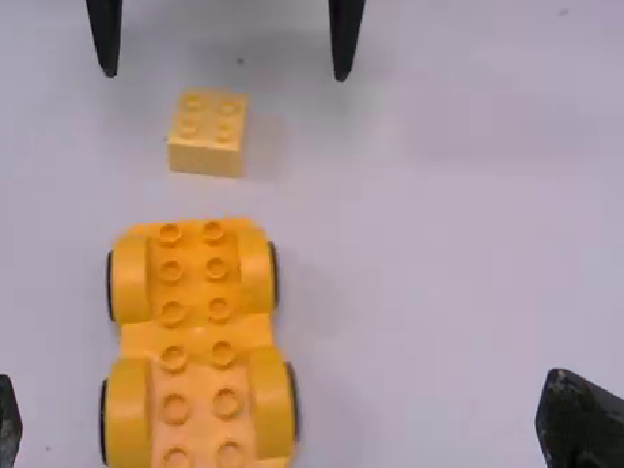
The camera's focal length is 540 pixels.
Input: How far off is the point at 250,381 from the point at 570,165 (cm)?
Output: 20.7 cm.
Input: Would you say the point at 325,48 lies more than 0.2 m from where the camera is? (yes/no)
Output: Yes.
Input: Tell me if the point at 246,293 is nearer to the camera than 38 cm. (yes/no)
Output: Yes.
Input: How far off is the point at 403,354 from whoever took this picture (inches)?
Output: 8.3 in.
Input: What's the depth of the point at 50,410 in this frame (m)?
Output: 0.178 m.
